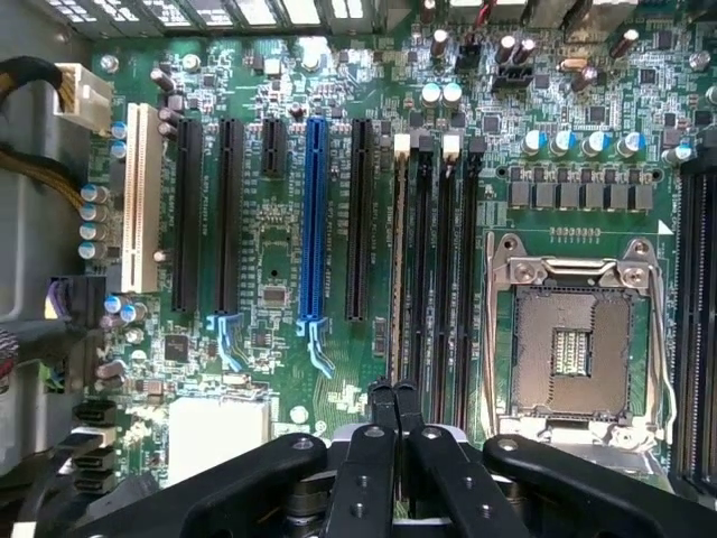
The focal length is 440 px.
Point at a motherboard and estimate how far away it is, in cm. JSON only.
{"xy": [434, 204], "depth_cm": 20.0}
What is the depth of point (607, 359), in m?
0.192
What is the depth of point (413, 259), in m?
0.199
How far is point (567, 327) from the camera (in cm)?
19.4
